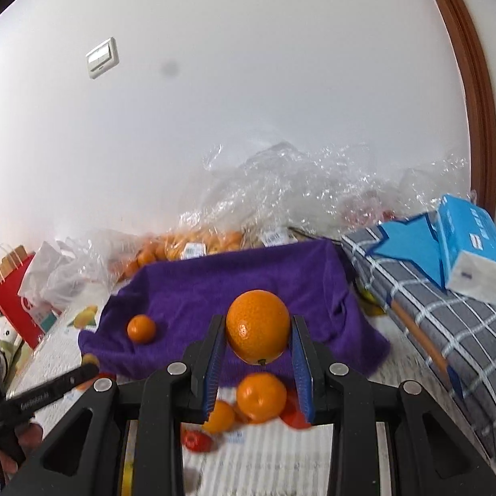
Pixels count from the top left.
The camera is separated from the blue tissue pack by 21.6 centimeters.
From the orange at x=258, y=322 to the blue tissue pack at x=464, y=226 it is 27.6 centimeters.
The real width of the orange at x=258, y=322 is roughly 2.9 centimeters.
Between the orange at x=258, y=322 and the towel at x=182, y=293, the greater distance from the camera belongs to the towel.
